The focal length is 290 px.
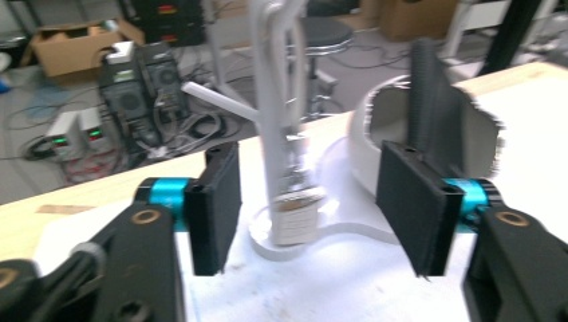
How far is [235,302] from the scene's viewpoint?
0.236 meters

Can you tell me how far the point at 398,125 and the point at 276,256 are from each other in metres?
0.161

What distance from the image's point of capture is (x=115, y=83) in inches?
47.14

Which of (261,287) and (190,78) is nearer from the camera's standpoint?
(261,287)

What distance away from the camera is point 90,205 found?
0.340 metres

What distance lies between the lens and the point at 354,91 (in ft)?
5.995

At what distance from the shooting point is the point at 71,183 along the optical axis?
127.4cm

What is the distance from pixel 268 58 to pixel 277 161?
65 mm

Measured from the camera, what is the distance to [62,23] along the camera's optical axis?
7.517ft

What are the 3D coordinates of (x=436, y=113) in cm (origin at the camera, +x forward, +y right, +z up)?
(21.4, 11.2, 3.5)

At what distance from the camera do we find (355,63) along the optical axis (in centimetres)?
213.9

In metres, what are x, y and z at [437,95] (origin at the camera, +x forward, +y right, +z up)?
(0.221, 0.117, 0.050)

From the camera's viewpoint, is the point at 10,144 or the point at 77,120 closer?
the point at 77,120

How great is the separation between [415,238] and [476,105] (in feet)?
0.838

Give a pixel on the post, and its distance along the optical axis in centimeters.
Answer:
(281, 134), 18.6 centimeters

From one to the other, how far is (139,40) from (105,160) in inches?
48.19

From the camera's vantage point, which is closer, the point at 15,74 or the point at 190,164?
the point at 190,164

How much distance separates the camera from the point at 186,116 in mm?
1574
